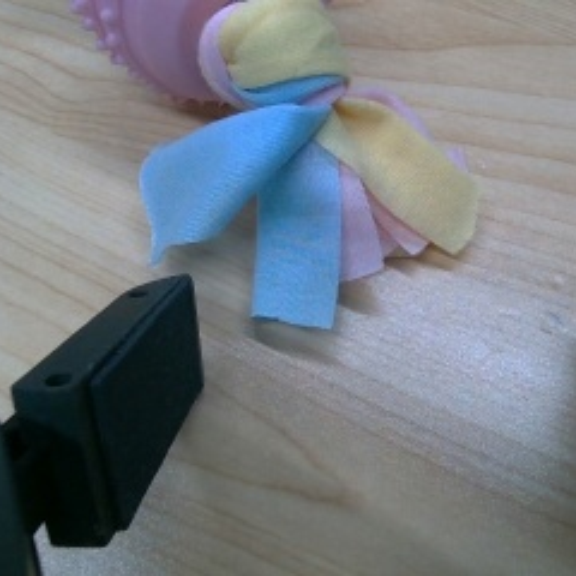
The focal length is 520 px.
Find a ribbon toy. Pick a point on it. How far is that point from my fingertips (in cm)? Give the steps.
Where the fingertips would meet: at (407, 318), depth ≈ 11.2 cm
Ribbon toy: at (322, 150), depth ≈ 9.7 cm
Ahead = object depth − fingertip depth = 9.7 − 11.2 = -1.5 cm
Right of the fingertips ≈ -1.7 cm
Down from the fingertips ≈ -3.2 cm
Total distance = √(ahead² + right² + down²) = √((-1.5)² + (-1.7)² + (-3.2)²) = 3.9 cm
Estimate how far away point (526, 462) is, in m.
0.09
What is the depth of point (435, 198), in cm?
10.8
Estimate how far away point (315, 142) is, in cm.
9.7
